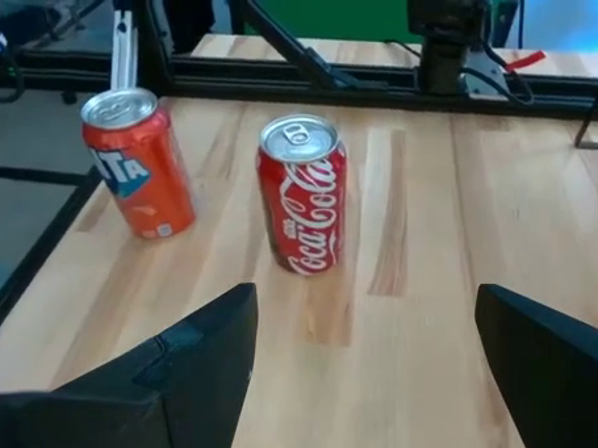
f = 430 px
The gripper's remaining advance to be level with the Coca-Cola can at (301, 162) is 18 cm.
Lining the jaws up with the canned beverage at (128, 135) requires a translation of 17 cm to the left and 1 cm up.
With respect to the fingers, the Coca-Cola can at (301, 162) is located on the left.
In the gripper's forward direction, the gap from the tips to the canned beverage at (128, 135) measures 22 cm.
